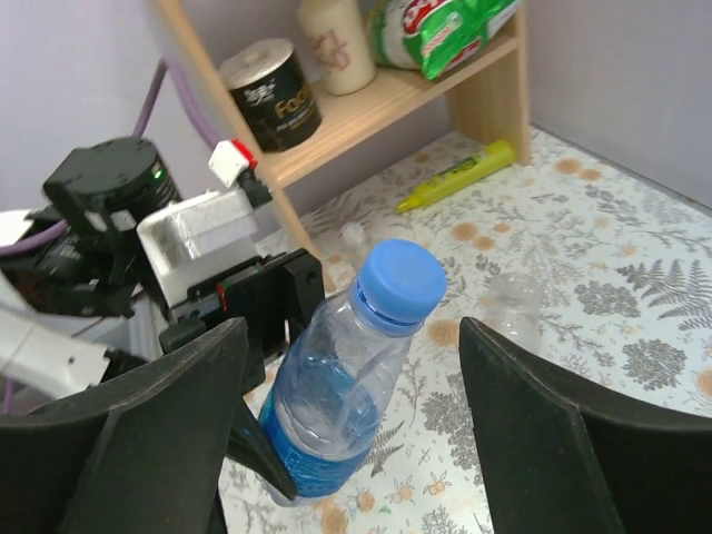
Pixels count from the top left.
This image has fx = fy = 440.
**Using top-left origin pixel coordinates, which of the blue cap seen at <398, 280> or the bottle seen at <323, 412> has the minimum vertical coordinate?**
The blue cap.

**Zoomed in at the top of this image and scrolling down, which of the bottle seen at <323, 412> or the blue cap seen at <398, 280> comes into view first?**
The blue cap.

